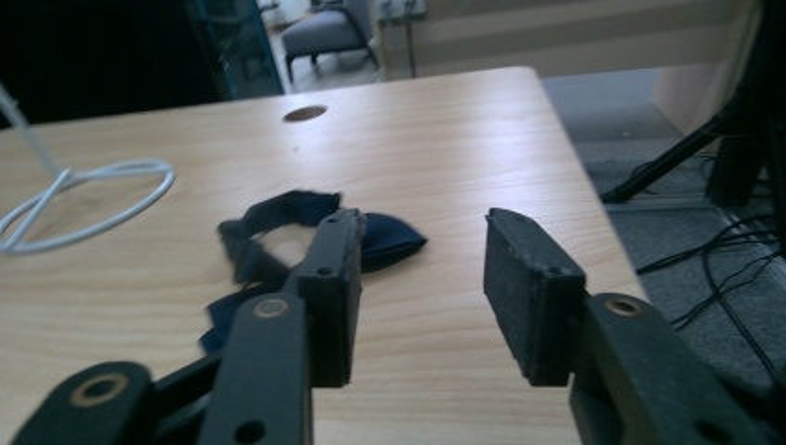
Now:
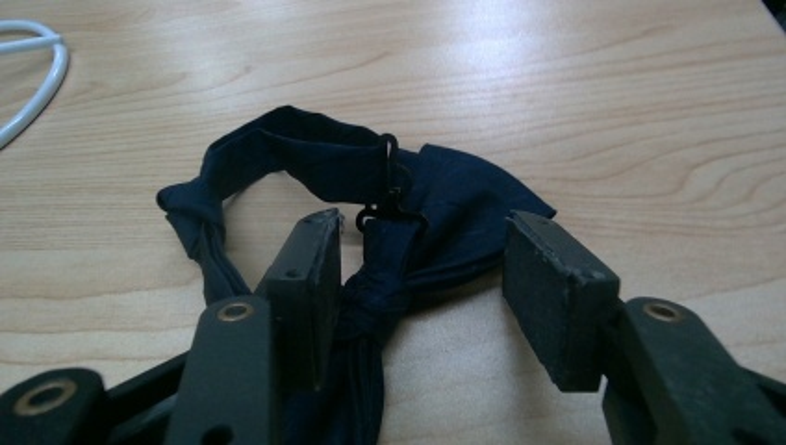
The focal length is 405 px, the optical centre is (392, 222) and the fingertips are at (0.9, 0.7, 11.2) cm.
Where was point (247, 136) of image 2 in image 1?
[271, 207]
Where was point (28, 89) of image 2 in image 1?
[144, 194]
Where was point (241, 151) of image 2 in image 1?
[268, 211]
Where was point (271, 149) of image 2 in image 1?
[285, 214]
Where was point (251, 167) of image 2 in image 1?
[273, 220]
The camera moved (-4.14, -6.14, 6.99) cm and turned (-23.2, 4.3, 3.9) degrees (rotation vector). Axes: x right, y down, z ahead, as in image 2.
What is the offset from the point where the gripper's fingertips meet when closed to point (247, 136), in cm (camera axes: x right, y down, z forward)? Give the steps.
Match in image 1: (271, 207)
Lens distortion: small
With the camera's turn undone = (271, 207) rotated by (23.2, -4.3, -3.9) degrees = (215, 39)
Disparity in y = 39 - 136 = -97 px
Pixels from centre = 39 - 222 = -183 px
Depth = (focal length * move down - pixels from centre * move ahead) / disparity = (405 * (-6.14) - (-183) * 6.99) / (-97) = (-2486.7 - (-1279.17)) / (-97) = -1207.53 / (-97) = 12.4 cm
Right of the camera = (x - centre x) * depth / focal length = (247 - 392) * 12.4 / 405 = -4.4 cm
Down from the camera = (y - centre y) * depth / focal length = (136 - 222) * 12.4 / 405 = -2.6 cm
From the fingertips = (right, down, depth) - fingertips = (-4.4, -2.6, 12.4) - (0.9, 0.7, 11.2) = (-5.3, -3.3, 1.2) cm
Is that point where the fingertips would close? no
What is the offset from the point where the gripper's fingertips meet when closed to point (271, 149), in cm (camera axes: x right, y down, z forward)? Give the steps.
Match in image 1: (285, 214)
Lens distortion: small
With the camera's turn undone = (285, 214) rotated by (23.2, -4.3, -3.9) degrees = (233, 46)
Disparity in y = 46 - 149 = -103 px
Pixels from centre = 46 - 222 = -176 px
Depth = (focal length * move down - pixels from centre * move ahead) / disparity = (405 * (-6.14) - (-176) * 6.99) / (-103) = (-2486.7 - (-1230.24)) / (-103) = -1256.46 / (-103) = 12.2 cm
Right of the camera = (x - centre x) * depth / focal length = (271 - 392) * 12.2 / 405 = -3.6 cm
Down from the camera = (y - centre y) * depth / focal length = (149 - 222) * 12.2 / 405 = -2.2 cm
From the fingertips = (right, down, depth) - fingertips = (-3.6, -2.2, 12.2) - (0.9, 0.7, 11.2) = (-4.5, -2.9, 1.0) cm
Is that point where the fingertips would close? no
